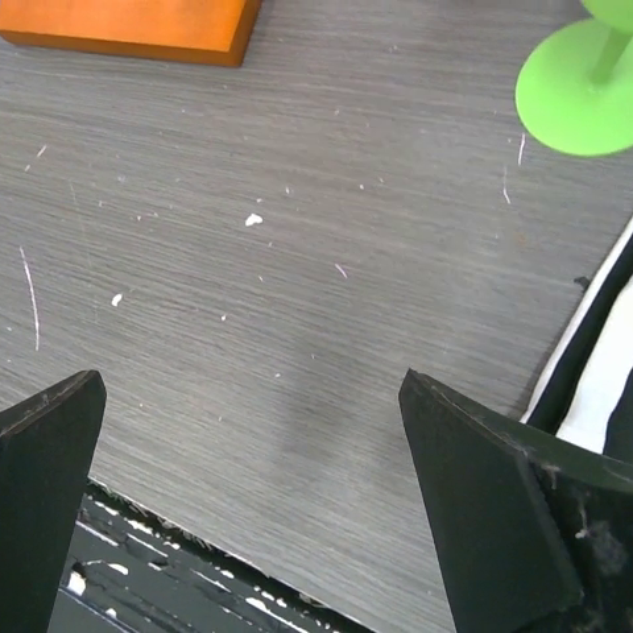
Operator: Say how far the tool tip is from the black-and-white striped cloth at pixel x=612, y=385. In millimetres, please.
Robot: roughly 183 millimetres
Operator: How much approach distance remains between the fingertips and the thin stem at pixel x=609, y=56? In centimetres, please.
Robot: roughly 16.8 centimetres
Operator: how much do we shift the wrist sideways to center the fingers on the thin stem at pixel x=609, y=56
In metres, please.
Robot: 0.167 metres to the right
